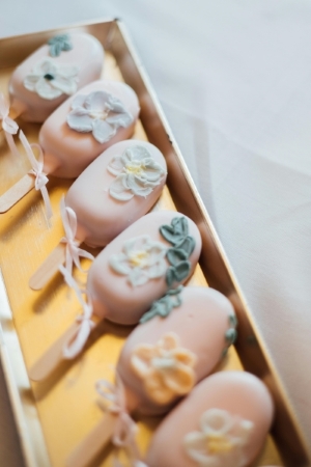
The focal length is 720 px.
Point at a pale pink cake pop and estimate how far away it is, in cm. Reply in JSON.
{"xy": [129, 279], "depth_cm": 34.9}
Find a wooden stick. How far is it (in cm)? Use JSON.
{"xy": [55, 353], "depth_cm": 35.0}
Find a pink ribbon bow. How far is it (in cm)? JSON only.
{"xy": [81, 319], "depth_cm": 35.5}
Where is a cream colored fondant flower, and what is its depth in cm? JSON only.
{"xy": [164, 368], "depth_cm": 32.3}
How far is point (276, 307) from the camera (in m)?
0.382
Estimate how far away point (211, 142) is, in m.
0.442
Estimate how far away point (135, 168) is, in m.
0.381
